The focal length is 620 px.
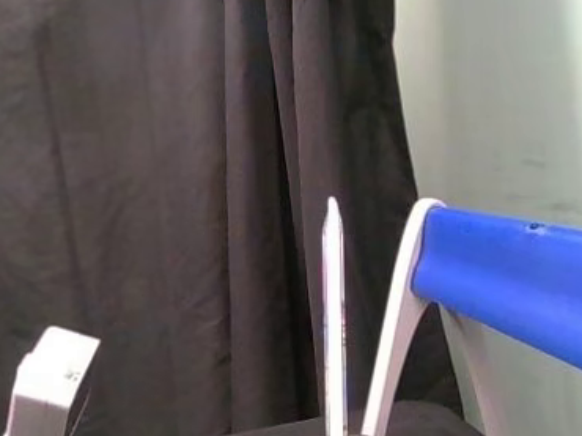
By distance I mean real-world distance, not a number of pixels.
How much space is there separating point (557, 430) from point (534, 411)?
0.189ft

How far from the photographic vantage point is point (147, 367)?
1.173 m

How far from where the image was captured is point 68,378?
0.812ft

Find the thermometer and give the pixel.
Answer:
(335, 348)

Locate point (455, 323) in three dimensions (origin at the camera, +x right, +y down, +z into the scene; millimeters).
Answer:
(140, 90, 523)

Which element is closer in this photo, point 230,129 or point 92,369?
point 92,369

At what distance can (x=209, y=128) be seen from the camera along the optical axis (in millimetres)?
1076

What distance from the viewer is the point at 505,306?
1.231ft

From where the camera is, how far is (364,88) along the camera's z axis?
0.959 m

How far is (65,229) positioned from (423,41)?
0.774 meters

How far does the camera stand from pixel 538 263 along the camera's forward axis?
0.348m

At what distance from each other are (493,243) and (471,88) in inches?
28.84

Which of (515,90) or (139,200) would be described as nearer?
(515,90)

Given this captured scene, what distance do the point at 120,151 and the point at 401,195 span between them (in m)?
0.522

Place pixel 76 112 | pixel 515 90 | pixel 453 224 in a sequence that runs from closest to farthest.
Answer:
1. pixel 453 224
2. pixel 515 90
3. pixel 76 112

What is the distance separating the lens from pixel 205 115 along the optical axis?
108.2cm

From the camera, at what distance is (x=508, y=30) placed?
95.0cm

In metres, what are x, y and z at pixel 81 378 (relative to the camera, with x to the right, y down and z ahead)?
(-0.085, 0.065, 0.250)
